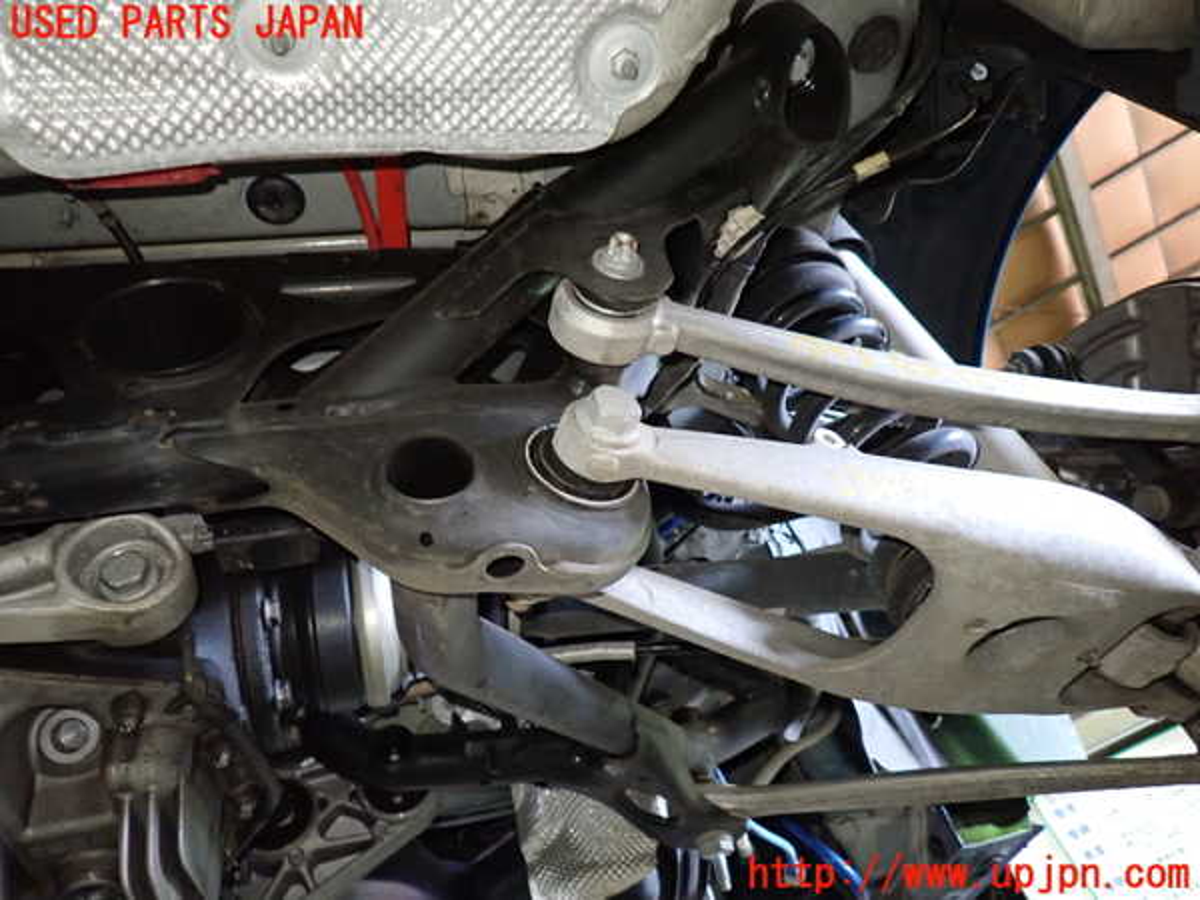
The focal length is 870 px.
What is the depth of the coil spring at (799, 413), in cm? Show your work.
Edge pixels: (803, 228), (705, 524)
Actual size ≈ 22.7 cm
Size in pixels = √((803 - 705)² + (524 - 228)²) = 312 px
Distance from the camera = focal length × actual size / size in pixels = 870 × 22.7 / 312 = 63.3 cm
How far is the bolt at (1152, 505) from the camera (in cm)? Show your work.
Edge pixels: (1130, 504), (1173, 504)
Actual size ≈ 2.8 cm
Size in pixels = 1173 - 1130 = 43 px
Distance from the camera = focal length × actual size / size in pixels = 870 × 2.8 / 43 = 56.7 cm
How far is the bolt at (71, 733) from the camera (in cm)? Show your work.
Edge pixels: (36, 737), (100, 737)
Actual size ≈ 3.2 cm
Size in pixels = 100 - 36 = 64 px
Distance from the camera = focal length × actual size / size in pixels = 870 × 3.2 / 64 = 43.5 cm
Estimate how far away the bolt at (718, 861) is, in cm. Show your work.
Edge pixels: (723, 830), (719, 891)
Actual size ≈ 4.1 cm
Size in pixels = √((723 - 719)² + (891 - 830)²) = 61 px
Distance from the camera = focal length × actual size / size in pixels = 870 × 4.1 / 61 = 58.5 cm
